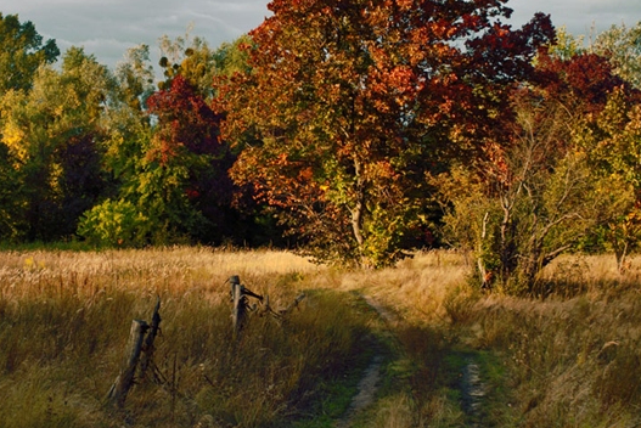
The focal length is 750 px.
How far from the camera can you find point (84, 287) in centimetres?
1325

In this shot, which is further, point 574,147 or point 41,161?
point 41,161

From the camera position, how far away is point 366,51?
21686 mm

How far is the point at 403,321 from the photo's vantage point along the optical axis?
15.2 meters

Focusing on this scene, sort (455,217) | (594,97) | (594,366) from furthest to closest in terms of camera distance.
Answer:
(594,97)
(455,217)
(594,366)

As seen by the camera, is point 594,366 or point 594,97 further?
point 594,97

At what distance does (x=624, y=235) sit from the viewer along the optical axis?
24379mm

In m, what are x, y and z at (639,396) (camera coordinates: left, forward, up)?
(-3.71, 9.36, -2.14)

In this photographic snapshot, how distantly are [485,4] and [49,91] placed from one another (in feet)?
131

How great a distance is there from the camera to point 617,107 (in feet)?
81.4

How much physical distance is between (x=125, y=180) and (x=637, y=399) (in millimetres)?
34105

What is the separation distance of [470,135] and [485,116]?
2.41 feet

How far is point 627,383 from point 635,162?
54.8 feet

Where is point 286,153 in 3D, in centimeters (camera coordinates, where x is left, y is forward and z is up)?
(102, 2204, 179)

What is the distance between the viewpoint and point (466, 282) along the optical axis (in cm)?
1826

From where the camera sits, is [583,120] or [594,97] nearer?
[583,120]

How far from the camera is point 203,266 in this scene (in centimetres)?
2233

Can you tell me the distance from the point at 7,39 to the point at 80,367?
66590 mm

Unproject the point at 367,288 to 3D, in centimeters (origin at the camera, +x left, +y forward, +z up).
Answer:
(-116, 1920, -187)

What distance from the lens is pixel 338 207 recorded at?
79.3 feet

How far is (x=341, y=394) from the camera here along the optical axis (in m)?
10.2

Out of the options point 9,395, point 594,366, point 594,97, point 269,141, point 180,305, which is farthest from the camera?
point 594,97

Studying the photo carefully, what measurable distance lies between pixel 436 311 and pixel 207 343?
6696 mm
